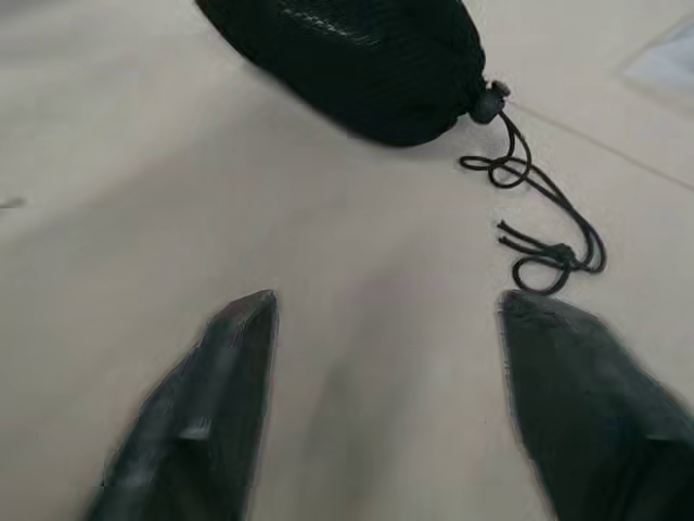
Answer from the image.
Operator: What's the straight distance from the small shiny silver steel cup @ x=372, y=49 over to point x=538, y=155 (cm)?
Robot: The camera can't see the small shiny silver steel cup from here.
Operator: Can you measure point x=550, y=279 to point x=530, y=279 (cm)?
Robot: ~0.9 cm.
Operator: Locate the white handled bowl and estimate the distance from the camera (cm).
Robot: I can't answer that: there isn't a white handled bowl in the photo.
